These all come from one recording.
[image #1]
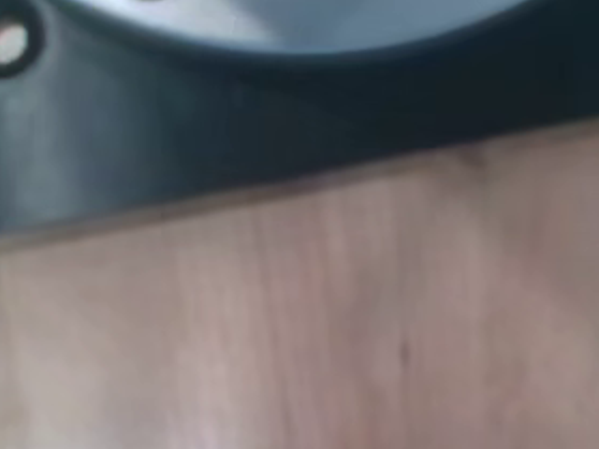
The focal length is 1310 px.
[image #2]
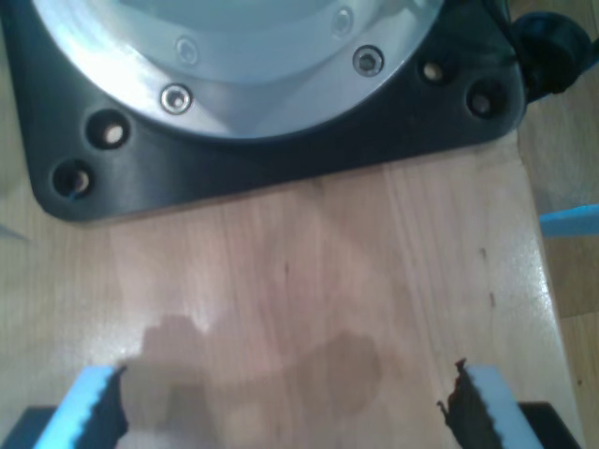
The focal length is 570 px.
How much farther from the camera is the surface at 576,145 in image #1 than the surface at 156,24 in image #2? 2.6 inches
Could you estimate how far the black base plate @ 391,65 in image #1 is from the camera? 6.1 inches
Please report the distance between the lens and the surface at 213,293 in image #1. 6.8 inches
